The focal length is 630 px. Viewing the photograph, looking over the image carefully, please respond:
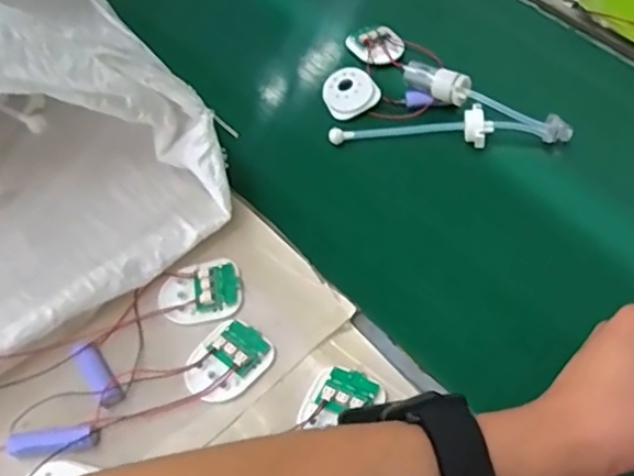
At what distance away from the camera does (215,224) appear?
499mm

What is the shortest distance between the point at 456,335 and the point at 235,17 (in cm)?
83.8

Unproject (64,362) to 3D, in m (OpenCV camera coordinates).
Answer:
(-0.163, 0.084, 0.459)

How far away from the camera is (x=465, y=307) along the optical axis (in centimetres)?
60.9

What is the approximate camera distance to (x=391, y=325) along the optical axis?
611 mm

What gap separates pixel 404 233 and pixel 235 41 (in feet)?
2.579

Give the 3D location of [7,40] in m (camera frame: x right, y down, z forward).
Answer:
(-0.175, -0.114, 0.424)

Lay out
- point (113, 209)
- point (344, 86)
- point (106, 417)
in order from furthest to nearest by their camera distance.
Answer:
1. point (344, 86)
2. point (113, 209)
3. point (106, 417)

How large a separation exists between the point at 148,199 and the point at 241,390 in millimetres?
202

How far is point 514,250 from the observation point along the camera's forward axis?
0.599 metres

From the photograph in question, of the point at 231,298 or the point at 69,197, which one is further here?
the point at 69,197

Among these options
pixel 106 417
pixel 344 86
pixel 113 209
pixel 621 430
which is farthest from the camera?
pixel 344 86

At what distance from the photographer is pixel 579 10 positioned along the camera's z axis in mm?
661

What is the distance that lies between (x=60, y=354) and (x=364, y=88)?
0.338m

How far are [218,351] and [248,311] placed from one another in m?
0.038

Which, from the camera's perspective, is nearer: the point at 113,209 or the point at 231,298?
the point at 231,298

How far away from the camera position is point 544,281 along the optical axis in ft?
1.982

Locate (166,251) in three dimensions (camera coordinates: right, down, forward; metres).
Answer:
(-0.103, 0.011, 0.484)

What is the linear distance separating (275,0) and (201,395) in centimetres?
100.4

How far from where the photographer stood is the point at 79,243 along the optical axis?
1.811 feet

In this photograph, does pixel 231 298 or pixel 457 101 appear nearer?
pixel 231 298

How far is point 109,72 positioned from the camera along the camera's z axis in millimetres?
465

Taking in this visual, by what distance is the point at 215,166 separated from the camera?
1.650 feet
